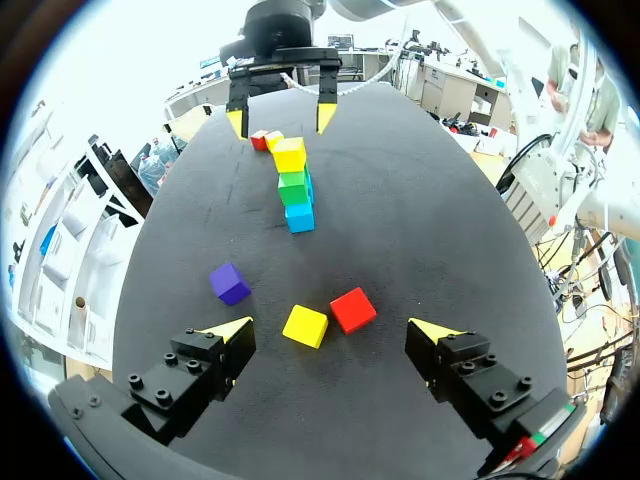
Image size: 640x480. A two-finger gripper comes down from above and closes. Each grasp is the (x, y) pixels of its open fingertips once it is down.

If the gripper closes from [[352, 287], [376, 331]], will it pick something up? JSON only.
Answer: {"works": true}

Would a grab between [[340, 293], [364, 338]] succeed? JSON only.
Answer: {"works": true}

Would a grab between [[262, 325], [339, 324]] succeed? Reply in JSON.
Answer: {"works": false, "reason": "blocked"}

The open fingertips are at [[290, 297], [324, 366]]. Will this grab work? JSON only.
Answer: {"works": true}

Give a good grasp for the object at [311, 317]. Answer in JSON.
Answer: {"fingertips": [[283, 318], [335, 339]]}

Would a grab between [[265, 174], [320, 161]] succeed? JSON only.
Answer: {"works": true}

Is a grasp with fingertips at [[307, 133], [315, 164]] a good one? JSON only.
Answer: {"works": false, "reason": "slips"}

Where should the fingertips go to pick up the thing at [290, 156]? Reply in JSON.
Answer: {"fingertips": [[266, 164], [320, 175]]}

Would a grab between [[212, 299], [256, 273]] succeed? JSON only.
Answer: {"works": true}

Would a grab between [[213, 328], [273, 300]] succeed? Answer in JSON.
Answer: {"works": false, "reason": "misses"}

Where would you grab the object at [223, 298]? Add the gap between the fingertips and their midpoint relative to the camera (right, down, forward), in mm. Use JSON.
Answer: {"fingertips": [[215, 298], [252, 274]], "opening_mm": 54, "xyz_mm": [-108, 48, 217]}

